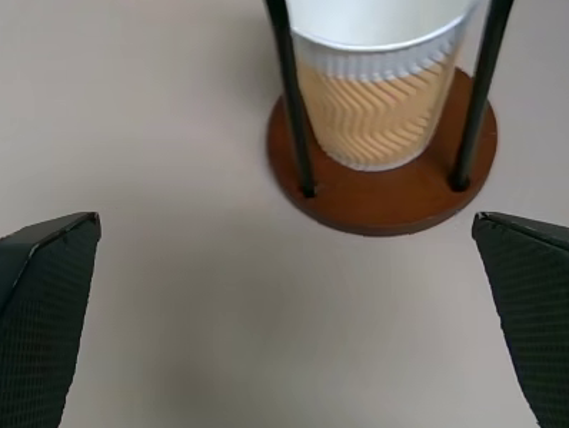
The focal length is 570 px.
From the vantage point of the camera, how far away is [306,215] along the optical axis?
26.6 cm

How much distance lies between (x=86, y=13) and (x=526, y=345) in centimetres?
34.6

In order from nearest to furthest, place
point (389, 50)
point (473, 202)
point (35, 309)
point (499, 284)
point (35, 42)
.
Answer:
point (35, 309), point (499, 284), point (389, 50), point (473, 202), point (35, 42)

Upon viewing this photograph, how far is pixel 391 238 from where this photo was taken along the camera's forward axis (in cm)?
25.5

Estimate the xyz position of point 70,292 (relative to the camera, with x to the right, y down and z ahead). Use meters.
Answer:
(-0.033, 0.012, 0.086)

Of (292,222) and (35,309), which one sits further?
(292,222)

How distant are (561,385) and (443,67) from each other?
0.143 metres

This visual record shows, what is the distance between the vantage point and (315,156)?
27.1cm

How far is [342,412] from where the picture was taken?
216 mm

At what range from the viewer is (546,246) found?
0.084m

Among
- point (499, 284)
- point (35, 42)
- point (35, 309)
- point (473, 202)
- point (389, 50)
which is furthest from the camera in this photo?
point (35, 42)

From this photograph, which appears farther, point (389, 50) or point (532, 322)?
point (389, 50)

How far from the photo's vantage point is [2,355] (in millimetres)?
62

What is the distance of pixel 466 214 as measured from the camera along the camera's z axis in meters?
0.256

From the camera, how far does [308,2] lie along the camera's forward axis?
0.216 metres

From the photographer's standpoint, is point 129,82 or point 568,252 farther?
point 129,82

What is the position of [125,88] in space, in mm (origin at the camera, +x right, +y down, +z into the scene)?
(-92, -73, 317)

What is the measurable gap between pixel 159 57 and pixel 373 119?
16.1 cm

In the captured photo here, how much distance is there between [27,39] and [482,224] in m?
0.342

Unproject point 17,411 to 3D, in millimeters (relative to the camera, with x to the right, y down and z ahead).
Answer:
(-32, 24, 66)

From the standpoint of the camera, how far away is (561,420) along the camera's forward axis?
0.083 m

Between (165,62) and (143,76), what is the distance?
0.015m

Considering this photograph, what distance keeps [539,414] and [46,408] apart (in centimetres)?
7.2
